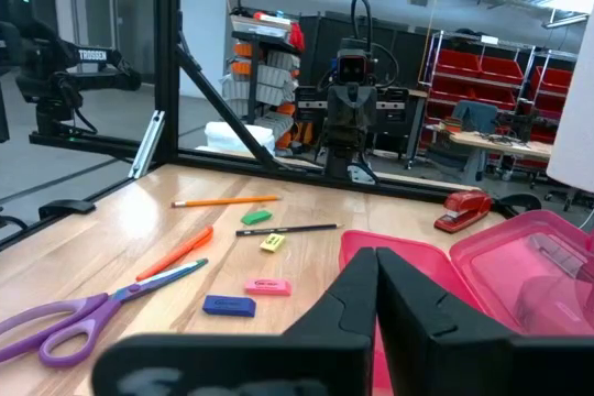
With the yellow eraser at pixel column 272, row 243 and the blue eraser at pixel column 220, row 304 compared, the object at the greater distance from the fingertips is the yellow eraser.
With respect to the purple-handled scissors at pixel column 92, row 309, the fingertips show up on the right side of the frame.
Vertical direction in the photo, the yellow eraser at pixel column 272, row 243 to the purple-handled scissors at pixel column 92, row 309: down.
